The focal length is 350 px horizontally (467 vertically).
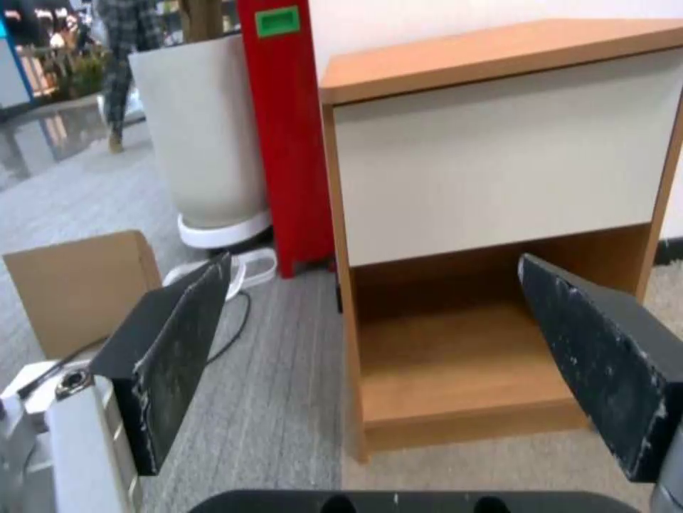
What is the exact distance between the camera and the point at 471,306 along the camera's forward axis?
691mm

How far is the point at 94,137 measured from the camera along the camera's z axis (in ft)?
10.531

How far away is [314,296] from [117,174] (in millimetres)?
1850

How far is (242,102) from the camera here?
0.957m

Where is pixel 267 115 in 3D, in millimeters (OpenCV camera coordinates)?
(-179, -257, 846)

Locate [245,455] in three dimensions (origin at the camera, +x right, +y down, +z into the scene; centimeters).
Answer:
(-16.6, 25.9, 59.8)

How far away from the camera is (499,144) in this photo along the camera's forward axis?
0.375 metres

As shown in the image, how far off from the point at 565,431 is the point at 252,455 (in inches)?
20.23

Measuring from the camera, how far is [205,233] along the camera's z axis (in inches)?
41.44

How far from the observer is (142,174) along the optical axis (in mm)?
2055

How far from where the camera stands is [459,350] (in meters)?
0.609

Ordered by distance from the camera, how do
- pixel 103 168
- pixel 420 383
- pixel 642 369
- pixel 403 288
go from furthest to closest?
1. pixel 103 168
2. pixel 403 288
3. pixel 420 383
4. pixel 642 369

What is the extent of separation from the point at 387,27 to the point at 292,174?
37.2 centimetres

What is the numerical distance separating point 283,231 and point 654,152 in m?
0.770

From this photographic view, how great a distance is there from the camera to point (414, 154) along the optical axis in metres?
0.381

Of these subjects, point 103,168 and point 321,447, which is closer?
point 321,447

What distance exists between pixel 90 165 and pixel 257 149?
208.1cm

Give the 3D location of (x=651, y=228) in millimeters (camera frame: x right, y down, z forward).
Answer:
(371, -24, 410)

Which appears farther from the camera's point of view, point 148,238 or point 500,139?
point 148,238

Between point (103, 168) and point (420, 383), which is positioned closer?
point (420, 383)

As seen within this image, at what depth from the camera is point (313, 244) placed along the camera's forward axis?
0.986 meters

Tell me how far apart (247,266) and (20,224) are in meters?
1.421

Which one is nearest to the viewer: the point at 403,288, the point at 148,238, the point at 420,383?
the point at 420,383
